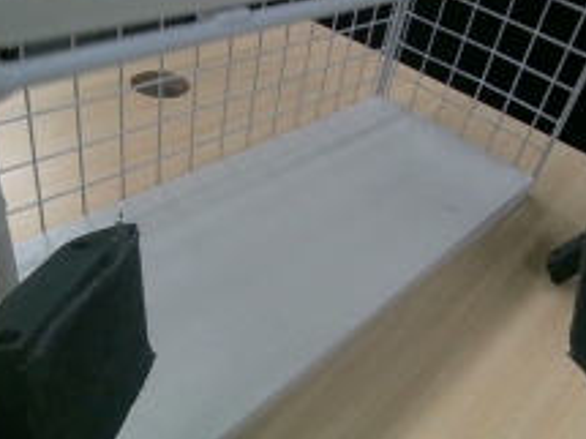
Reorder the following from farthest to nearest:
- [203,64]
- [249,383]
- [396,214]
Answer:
1. [203,64]
2. [396,214]
3. [249,383]

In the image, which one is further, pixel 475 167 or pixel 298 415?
pixel 475 167

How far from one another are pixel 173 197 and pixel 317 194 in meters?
0.094

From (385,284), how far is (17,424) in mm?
282

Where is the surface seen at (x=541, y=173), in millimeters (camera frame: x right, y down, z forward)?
(210, -39, 497)

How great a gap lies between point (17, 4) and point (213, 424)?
199mm

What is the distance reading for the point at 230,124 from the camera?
474mm

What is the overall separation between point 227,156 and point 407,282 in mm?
172

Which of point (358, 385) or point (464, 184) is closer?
point (358, 385)

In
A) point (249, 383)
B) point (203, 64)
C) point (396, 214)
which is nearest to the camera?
point (249, 383)

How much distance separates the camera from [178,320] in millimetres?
296

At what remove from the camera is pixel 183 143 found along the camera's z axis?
443 millimetres

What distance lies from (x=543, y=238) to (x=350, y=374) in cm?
20.5

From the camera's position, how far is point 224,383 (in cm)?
27.1

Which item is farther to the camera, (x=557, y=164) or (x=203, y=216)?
(x=557, y=164)

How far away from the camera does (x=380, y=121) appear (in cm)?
49.1

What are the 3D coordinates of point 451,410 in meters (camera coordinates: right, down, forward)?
(0.079, 0.096, 0.294)

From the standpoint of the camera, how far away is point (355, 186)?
407 mm

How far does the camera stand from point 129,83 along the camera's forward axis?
1.647ft

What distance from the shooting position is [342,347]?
30.4 cm

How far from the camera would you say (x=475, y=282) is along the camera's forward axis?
0.374 meters

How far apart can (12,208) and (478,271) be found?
0.960 ft

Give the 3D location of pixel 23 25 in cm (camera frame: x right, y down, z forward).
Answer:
(-4.5, -3.2, 9.9)
